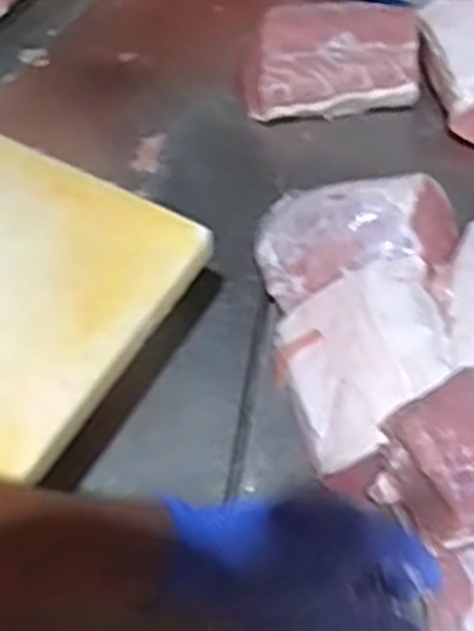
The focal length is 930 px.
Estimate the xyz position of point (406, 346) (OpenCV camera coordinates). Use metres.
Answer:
(0.122, 0.022, 0.660)

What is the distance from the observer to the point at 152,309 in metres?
0.627

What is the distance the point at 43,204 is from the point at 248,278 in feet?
0.657

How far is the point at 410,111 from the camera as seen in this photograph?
2.908 ft

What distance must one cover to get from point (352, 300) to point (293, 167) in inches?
9.16

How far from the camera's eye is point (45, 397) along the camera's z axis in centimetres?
59.1

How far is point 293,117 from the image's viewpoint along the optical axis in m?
0.877

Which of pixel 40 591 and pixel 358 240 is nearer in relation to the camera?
pixel 40 591

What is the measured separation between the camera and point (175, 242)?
0.649 m

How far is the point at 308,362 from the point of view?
701 millimetres

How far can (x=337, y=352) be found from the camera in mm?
687

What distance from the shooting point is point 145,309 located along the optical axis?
624mm

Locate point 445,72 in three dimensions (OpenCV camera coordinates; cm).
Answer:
(19.3, -22.4, 86.3)

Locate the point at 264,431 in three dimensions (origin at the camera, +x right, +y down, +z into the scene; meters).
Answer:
(0.022, 0.090, 0.717)

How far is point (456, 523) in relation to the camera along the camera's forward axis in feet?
1.883

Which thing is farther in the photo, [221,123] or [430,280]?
[221,123]

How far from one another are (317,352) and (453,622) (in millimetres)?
219

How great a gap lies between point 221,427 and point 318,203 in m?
0.192

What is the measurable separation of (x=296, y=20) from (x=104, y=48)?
0.199 metres

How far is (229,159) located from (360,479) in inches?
13.11

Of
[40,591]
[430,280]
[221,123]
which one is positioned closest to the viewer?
[40,591]

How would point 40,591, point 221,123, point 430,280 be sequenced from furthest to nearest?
point 221,123
point 430,280
point 40,591
